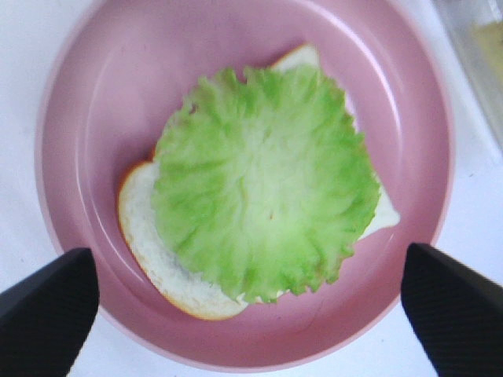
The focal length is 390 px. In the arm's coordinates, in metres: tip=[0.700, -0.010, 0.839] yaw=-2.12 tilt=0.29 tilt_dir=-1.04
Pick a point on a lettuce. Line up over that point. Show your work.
Lettuce: at (266, 194)
Going straight down, the gripper lands at: (226, 219)
Error right in the picture ≈ 0.021 m
Error up in the picture ≈ 0.012 m
Picture right, in the arm's axes = (cos(yaw), sin(yaw)) = (cos(-2.12), sin(-2.12)) = (-0.522, -0.853)
Picture up, in the arm's axes = (-sin(yaw), cos(yaw)) = (0.853, -0.522)
Move = error right × picture right + error up × picture up = 0.021 × (-0.522, -0.853) + 0.012 × (0.853, -0.522) = (-0.001, -0.024) m
Goal = tip + move = (0.700, -0.010) + (-0.001, -0.024) = (0.699, -0.034) m
Length of the move = √((-0.001)² + (-0.024)²) = 0.024 m
Lined up before the move (within 0.02 m)? 0.024 ≥ 0.02, so no
